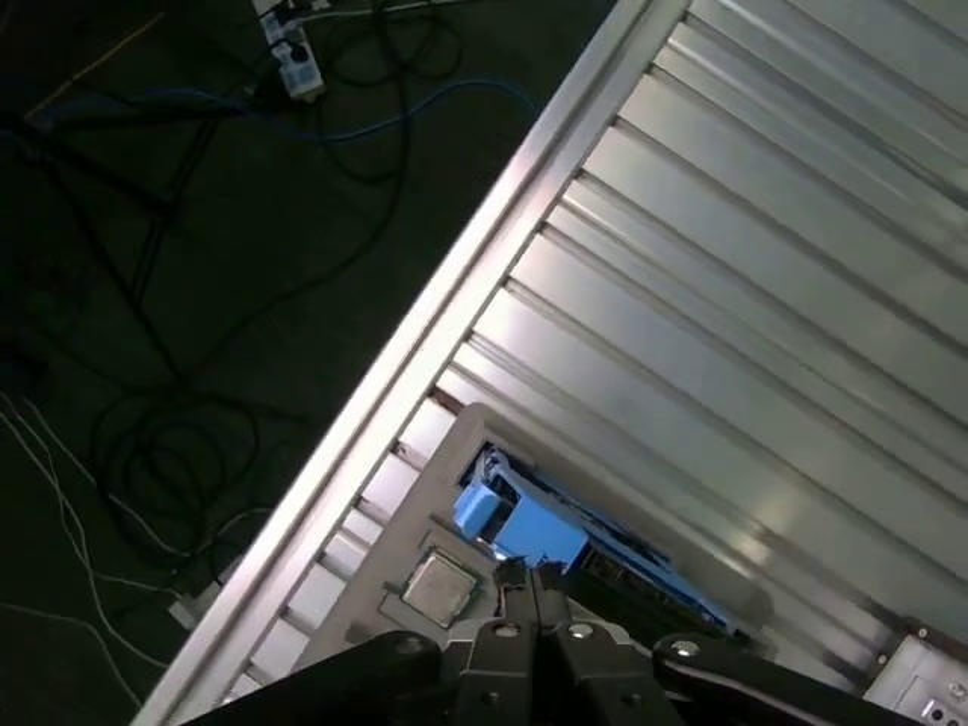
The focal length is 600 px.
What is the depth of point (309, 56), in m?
1.185
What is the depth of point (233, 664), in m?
0.356
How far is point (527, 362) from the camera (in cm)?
36.2
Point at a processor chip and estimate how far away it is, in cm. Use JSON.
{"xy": [439, 590], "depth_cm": 33.8}
